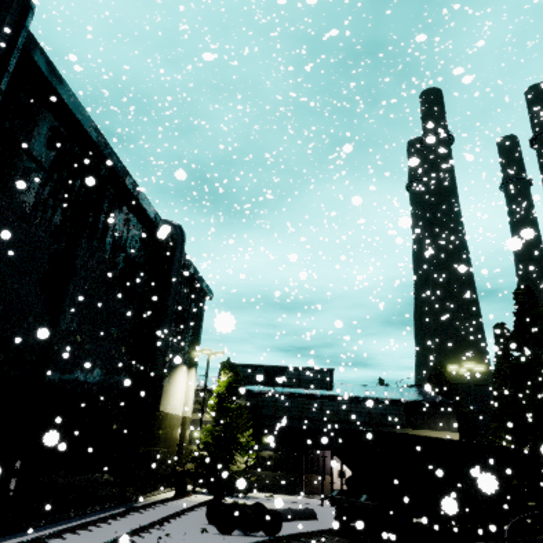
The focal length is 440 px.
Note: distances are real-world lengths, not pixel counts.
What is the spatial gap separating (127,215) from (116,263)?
288 cm

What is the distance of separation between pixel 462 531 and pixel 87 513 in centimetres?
1832

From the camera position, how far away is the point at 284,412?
3821 centimetres

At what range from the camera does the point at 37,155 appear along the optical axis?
16450 millimetres

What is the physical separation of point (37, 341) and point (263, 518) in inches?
472

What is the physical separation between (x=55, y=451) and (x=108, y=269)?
870cm

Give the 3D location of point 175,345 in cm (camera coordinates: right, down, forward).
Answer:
(-735, 542, 3329)

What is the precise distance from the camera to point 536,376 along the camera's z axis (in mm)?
42310

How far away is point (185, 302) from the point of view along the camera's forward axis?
3532 centimetres

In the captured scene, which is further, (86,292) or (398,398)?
(398,398)

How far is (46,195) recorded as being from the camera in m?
17.1

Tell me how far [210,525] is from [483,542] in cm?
1325

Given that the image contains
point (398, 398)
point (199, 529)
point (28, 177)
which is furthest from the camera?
point (398, 398)

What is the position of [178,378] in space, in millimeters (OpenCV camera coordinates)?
(-7297, 8081, 34176)

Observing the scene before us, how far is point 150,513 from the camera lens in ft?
70.5

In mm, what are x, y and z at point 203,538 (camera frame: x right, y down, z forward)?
(-2741, 10320, 17744)

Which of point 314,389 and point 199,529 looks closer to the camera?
point 199,529

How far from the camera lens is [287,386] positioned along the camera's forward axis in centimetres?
4175

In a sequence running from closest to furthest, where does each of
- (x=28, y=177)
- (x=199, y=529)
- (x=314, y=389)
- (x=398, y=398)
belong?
(x=28, y=177)
(x=199, y=529)
(x=398, y=398)
(x=314, y=389)

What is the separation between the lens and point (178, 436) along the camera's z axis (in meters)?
34.6

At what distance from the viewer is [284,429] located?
1481 inches

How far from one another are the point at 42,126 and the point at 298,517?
73.8ft

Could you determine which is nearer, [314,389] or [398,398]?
[398,398]
